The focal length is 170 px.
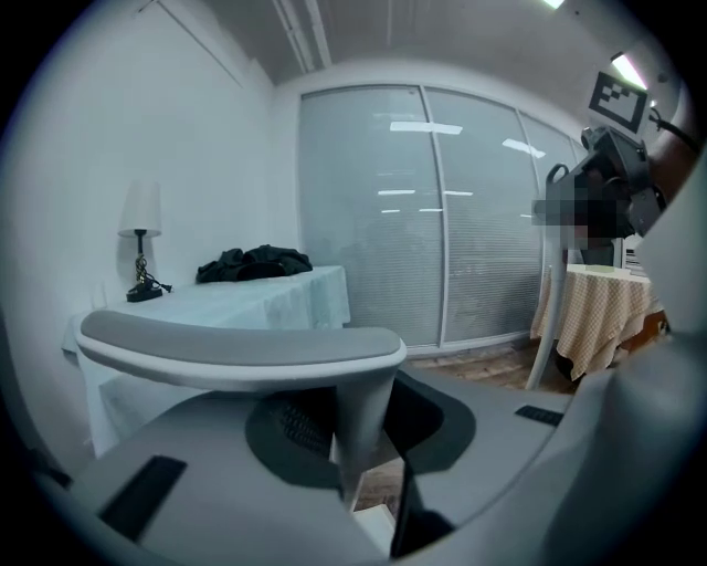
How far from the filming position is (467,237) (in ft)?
3.552

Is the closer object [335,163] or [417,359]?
[335,163]

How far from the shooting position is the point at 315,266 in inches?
43.44

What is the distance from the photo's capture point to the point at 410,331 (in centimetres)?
123.3

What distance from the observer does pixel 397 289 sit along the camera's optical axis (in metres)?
1.186

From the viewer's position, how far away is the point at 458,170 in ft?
3.285

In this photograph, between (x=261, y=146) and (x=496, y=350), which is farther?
(x=496, y=350)

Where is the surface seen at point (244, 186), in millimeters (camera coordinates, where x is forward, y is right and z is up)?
(855, -699, 608)

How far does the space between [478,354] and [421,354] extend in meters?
0.483

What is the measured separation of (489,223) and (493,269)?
0.357 m

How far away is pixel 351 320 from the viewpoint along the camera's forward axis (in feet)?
4.096

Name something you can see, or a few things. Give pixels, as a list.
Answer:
- wide top bar (243, 345)

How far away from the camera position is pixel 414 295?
1185 millimetres

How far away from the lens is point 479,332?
1187 mm

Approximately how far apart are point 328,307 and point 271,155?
127.5cm

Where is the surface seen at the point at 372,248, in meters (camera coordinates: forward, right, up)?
(1.150, 0.123, 0.239)

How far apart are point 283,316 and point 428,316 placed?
113.5 centimetres
